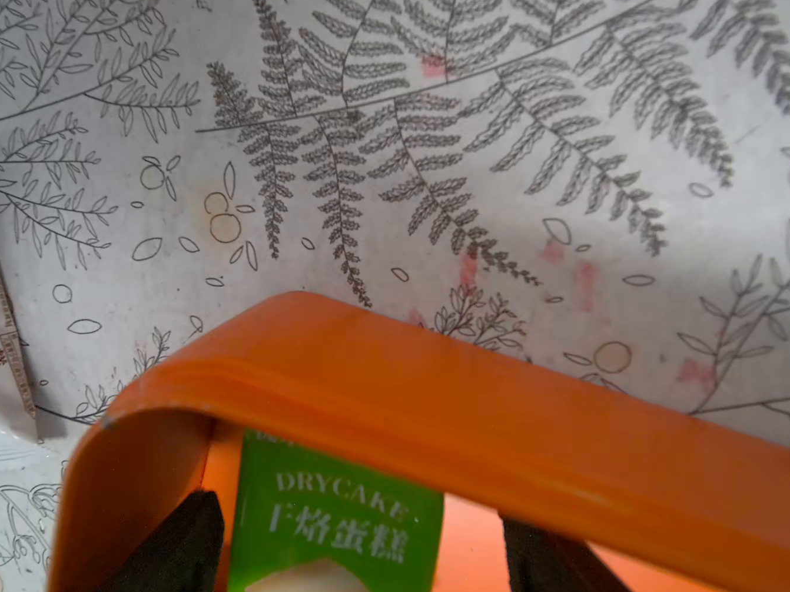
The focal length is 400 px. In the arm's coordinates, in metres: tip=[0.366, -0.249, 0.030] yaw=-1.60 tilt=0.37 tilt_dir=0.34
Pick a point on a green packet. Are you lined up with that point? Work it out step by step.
Green packet: at (336, 532)
Where the gripper would land: (353, 506)
Offset right in the picture ≈ -0.001 m
Offset up in the picture ≈ 0.006 m (as if seen from straight overhead; perspective puts the point's pixel below the landing spot)
Picture right, in the arm's axes = (cos(yaw), sin(yaw)) = (cos(-1.60), sin(-1.60)) = (-0.029, -1.000)
Picture up, in the arm's axes = (-sin(yaw), cos(yaw)) = (1.000, -0.029)
Move = offset right × picture right + offset up × picture up = -0.001 × (-0.029, -1.000) + 0.006 × (1.000, -0.029) = (0.006, 0.001) m
Goal = tip + move = (0.366, -0.249) + (0.006, 0.001) = (0.372, -0.248) m
Length of the move = √(0.006² + 0.001²) = 0.006 m
Lined up (within 0.02 m)? 0.006 < 0.02, so yes
